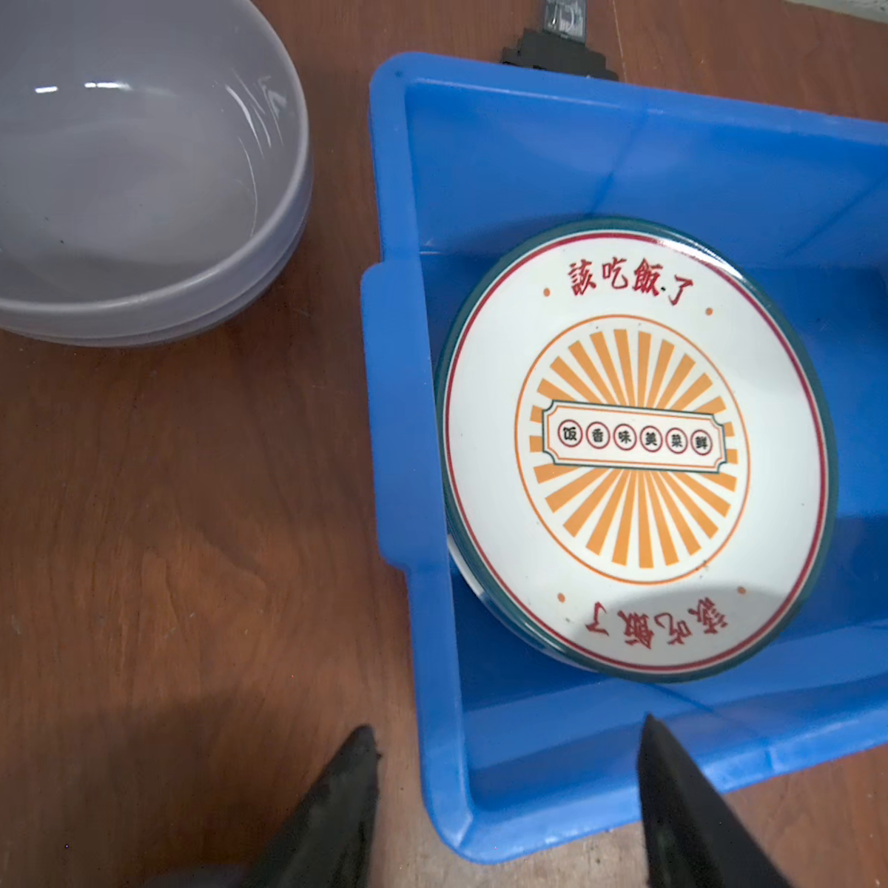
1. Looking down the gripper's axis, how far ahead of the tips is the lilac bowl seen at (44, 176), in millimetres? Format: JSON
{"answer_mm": 193}
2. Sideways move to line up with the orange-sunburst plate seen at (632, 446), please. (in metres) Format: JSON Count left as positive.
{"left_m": -0.061}
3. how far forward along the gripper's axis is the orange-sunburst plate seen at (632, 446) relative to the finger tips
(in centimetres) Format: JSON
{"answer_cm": 15.8}
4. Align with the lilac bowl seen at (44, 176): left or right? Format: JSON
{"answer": "left"}
